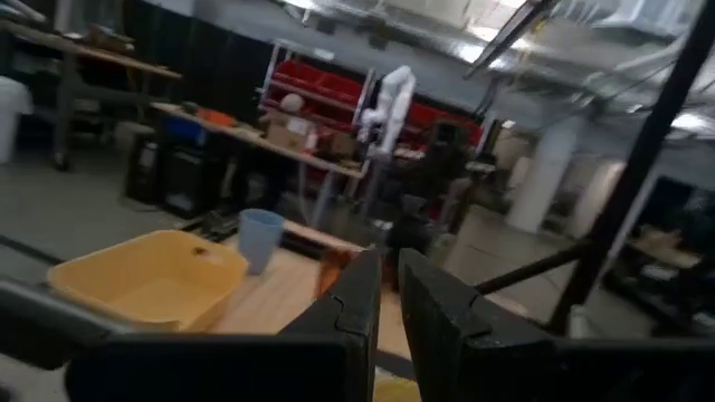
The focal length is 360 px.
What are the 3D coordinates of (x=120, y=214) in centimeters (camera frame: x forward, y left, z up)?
(260.2, 173.8, -7.5)

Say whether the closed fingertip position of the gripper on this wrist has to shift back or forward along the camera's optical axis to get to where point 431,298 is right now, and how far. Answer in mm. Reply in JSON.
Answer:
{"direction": "back", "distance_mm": 35}

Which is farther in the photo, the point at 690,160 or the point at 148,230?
the point at 690,160

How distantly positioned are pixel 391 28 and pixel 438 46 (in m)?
0.656

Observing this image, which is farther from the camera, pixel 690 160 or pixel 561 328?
pixel 690 160

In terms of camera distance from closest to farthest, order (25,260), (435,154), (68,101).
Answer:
(435,154) → (25,260) → (68,101)

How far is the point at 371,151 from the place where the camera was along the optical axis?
276.0cm

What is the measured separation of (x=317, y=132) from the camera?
2.886 meters

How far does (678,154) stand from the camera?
4.733 meters

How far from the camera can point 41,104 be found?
3.112 meters

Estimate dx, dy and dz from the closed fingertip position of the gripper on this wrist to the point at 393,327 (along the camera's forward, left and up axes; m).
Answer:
(0.534, -0.051, -0.200)

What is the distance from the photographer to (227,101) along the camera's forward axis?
14.876 ft

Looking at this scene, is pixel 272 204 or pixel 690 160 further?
pixel 690 160

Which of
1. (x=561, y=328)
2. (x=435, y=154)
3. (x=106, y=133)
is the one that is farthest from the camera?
(x=106, y=133)

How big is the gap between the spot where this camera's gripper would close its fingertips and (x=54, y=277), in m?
0.404

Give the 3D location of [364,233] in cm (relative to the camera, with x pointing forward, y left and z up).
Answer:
(322.7, -4.5, -26.0)

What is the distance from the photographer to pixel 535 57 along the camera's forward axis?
472.6 centimetres

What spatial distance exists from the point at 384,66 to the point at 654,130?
4.455 metres

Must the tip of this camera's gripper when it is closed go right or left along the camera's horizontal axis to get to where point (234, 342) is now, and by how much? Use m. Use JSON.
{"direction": "left", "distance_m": 0.022}

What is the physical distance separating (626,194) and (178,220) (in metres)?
2.893

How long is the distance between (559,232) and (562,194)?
0.535 m

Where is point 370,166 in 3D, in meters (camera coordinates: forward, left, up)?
(2.909, -0.085, 0.303)

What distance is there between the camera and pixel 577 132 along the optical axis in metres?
4.823

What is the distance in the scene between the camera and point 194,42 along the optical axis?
4.508 m

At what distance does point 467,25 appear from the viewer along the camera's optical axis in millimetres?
4494

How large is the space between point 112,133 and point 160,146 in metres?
1.811

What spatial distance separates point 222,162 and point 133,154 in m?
0.673
